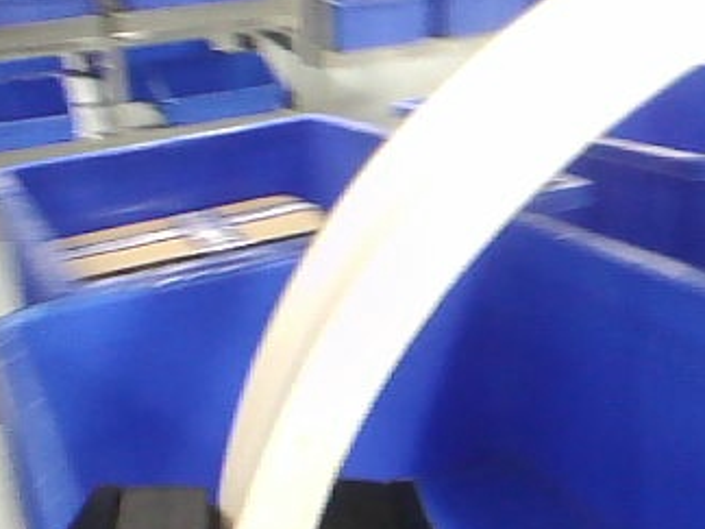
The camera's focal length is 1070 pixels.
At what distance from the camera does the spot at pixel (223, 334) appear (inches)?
25.3 in
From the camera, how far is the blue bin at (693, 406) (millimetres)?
539 mm
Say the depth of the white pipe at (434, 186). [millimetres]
104 mm
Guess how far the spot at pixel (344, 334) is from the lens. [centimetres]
10.6 cm
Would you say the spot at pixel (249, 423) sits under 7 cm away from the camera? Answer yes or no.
no
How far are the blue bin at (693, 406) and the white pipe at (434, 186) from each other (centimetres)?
46.8 cm
